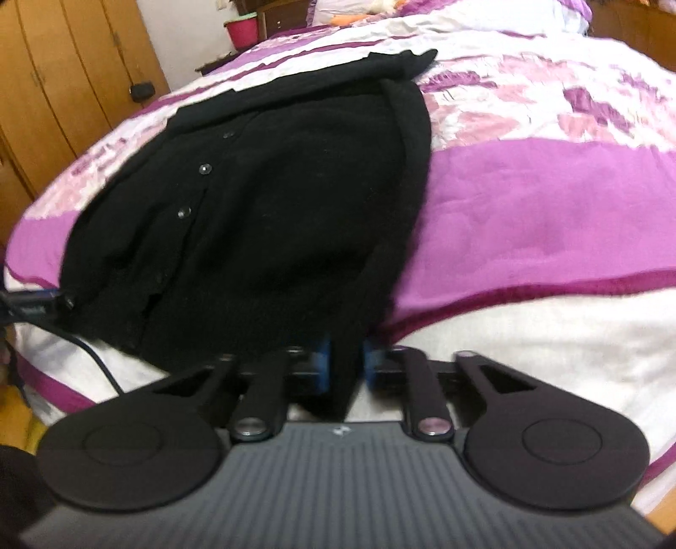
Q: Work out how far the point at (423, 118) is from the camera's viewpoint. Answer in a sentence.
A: The distance between the camera and the point at (423, 118) comes out to 21.9cm.
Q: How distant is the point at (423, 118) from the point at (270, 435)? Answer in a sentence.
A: The segment joining the point at (270, 435) and the point at (423, 118) has a length of 23.1cm.
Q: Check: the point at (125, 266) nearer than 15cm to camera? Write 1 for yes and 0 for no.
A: 0
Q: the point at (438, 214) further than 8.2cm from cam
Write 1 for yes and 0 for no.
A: 1
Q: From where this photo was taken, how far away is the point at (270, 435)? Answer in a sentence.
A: The picture puts the point at (270, 435) at a depth of 5.5cm.
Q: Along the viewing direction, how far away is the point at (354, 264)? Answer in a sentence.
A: The z-distance from the camera to the point at (354, 264) is 16.1cm.
